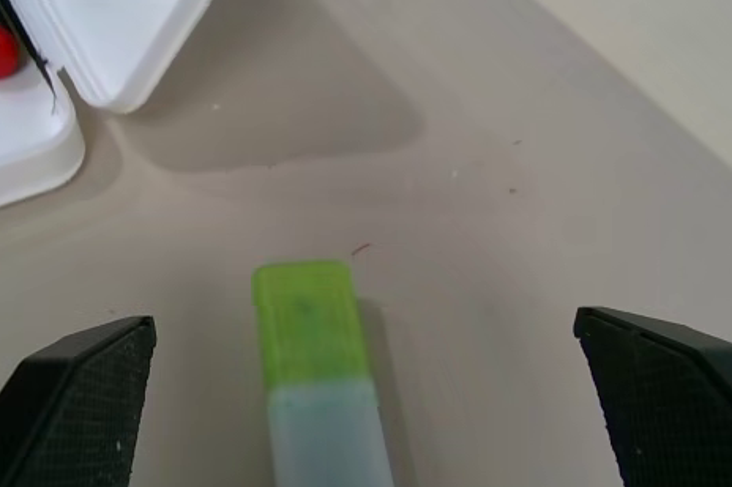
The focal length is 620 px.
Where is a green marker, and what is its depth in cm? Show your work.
Location: (322, 421)
Endpoints: (275, 472), (387, 455)
Size in the image = sqrt((387 - 275)**2 + (472 - 455)**2) = 113 px
Real size ~ 2.3 cm
Depth = focal length * real size / size in the image = 620 * 2.3 / 113 = 12.6 cm
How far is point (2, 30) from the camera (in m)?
0.180
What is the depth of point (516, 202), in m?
0.186
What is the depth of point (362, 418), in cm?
13.0
